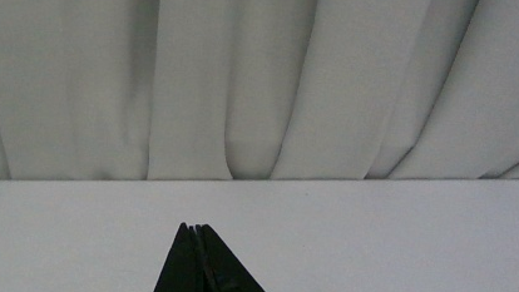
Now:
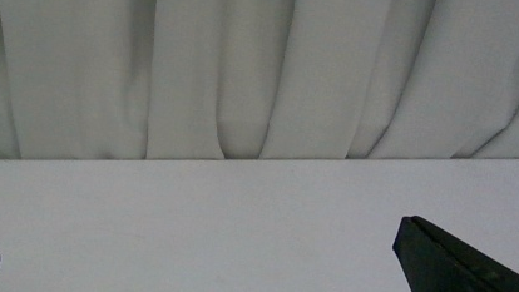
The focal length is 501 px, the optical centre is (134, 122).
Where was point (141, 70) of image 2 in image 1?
[141, 86]
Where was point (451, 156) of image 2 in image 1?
[480, 176]
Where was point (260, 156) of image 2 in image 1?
[270, 176]
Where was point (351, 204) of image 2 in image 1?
[372, 234]
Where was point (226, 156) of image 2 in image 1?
[234, 176]
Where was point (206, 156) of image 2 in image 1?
[212, 176]
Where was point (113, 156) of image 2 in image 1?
[111, 175]
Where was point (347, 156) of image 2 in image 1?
[366, 176]
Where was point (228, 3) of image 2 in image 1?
[241, 13]
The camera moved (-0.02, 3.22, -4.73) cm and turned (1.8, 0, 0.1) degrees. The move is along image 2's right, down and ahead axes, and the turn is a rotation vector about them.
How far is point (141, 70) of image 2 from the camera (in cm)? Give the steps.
In image 1: (141, 86)
Lens distortion: small
With the camera's turn undone = (141, 86) rotated by (-1.8, 0, -0.1) degrees = (141, 102)
Disparity in y = 102 - 70 = 32 px
Pixels from centre = 102 - 122 = -20 px
Depth = (focal length · move down - pixels from centre · move ahead) / disparity = (501 · 3.22 - (-20) · (-4.73)) / 32 = (1613.22 - 94.6) / 32 = 1518.62 / 32 = 47.5 cm
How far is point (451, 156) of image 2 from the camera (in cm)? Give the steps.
In image 1: (480, 176)
Lens distortion: small
With the camera's turn undone = (480, 176) rotated by (-1.8, 0, -0.1) degrees = (481, 191)
Disparity in y = 191 - 156 = 35 px
Pixels from centre = 191 - 122 = 69 px
Depth = (focal length · move down - pixels from centre · move ahead) / disparity = (501 · 3.22 - 69 · (-4.73)) / 35 = (1613.22 - (-326.37)) / 35 = 1939.59 / 35 = 55.4 cm
